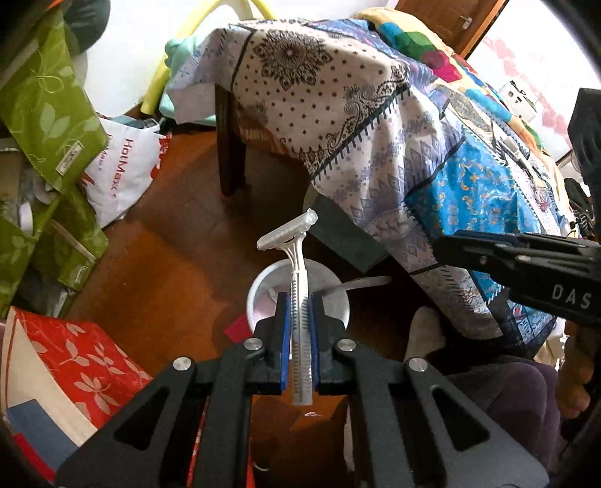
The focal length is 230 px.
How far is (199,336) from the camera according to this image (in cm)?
48.0

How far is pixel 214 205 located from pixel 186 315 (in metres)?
0.308

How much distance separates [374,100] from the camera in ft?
0.677

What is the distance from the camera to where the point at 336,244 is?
611 millimetres

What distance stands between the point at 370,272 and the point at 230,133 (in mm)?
508

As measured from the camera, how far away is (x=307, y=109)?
256 millimetres

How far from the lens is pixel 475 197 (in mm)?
245

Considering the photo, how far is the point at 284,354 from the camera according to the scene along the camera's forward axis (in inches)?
2.93

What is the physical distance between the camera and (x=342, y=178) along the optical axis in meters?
0.261

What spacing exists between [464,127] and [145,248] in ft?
2.488

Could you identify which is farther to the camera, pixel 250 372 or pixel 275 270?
pixel 275 270

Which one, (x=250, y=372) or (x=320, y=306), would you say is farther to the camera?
(x=320, y=306)

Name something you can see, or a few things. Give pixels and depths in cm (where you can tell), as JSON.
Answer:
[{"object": "white round bin", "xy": [255, 300], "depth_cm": 38.2}, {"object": "patchwork blanket", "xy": [413, 150], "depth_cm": 23.7}, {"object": "white disposable razor", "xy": [299, 263], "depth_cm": 13.5}, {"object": "red floral box", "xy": [75, 360]}, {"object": "white shopping bag", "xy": [124, 169], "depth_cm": 45.5}]

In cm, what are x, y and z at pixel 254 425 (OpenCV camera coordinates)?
(-11.5, 45.1, 42.4)

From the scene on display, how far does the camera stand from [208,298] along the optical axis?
0.518 m

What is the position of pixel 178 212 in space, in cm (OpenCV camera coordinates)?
(-34.1, -8.3, 57.5)

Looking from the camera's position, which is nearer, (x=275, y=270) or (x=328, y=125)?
(x=328, y=125)

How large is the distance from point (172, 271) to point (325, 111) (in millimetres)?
504
